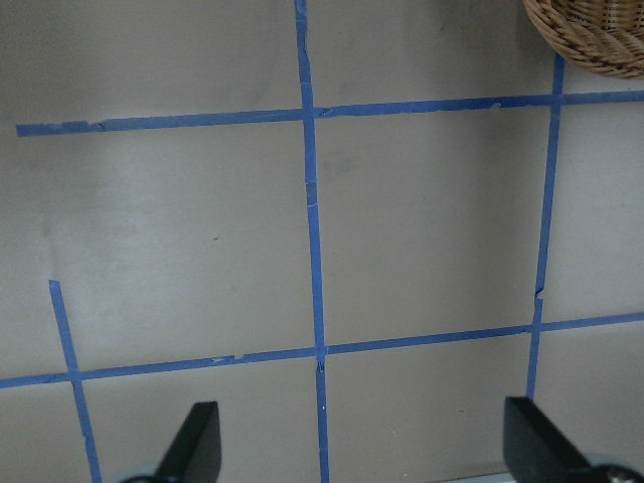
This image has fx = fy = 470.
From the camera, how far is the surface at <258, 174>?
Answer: 42.8 cm
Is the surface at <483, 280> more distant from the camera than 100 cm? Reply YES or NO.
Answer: NO
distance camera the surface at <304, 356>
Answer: 48.6 cm
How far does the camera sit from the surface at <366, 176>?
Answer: 44.0 cm
